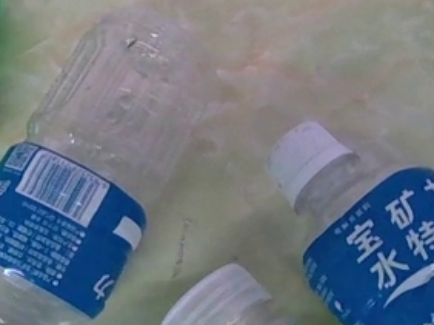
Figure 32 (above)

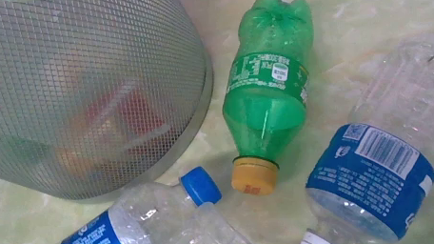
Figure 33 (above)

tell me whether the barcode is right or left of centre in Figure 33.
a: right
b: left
a
